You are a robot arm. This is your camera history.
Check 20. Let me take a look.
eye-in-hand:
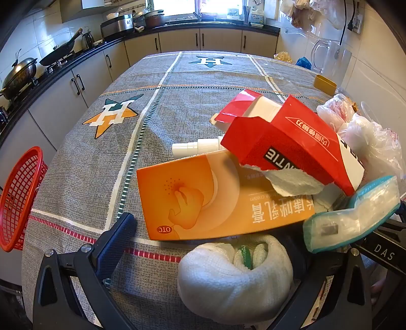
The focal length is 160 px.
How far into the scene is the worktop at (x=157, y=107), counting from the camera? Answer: about 19.7cm
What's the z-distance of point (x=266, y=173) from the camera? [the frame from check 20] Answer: about 6.7cm
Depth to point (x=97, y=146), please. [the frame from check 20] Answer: about 15.6cm
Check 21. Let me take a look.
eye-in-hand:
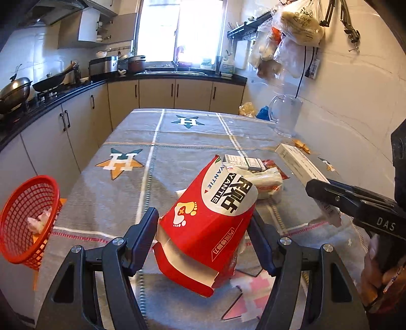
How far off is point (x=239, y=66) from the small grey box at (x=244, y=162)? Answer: about 164.4cm
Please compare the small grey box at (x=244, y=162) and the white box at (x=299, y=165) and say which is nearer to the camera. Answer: the white box
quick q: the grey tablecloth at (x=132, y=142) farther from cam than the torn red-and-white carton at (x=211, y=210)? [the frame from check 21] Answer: yep
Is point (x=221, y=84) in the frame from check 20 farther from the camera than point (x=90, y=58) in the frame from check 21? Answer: nope
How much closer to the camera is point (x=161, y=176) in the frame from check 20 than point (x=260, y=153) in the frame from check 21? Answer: 29.8cm
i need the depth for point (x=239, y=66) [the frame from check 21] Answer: about 142.5cm
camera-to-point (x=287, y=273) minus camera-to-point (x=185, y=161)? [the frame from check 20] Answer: about -3.4cm
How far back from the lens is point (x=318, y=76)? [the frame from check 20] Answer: about 27.1cm
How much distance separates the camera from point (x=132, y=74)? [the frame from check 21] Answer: about 144.9cm
